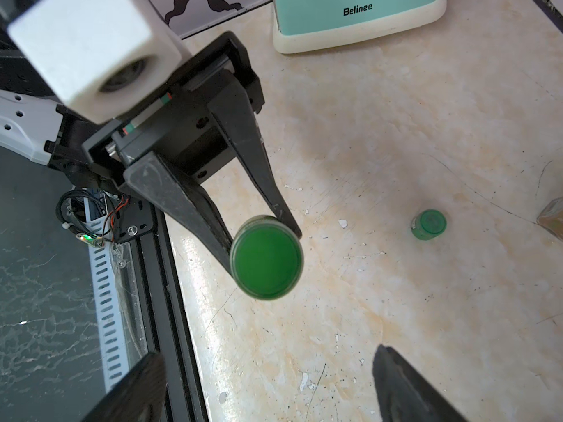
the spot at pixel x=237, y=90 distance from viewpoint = 137 mm
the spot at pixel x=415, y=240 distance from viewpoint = 398 mm
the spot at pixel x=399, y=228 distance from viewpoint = 404 mm
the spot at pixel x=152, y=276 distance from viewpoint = 419 mm
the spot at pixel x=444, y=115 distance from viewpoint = 446 mm
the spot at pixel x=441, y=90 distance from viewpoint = 458 mm
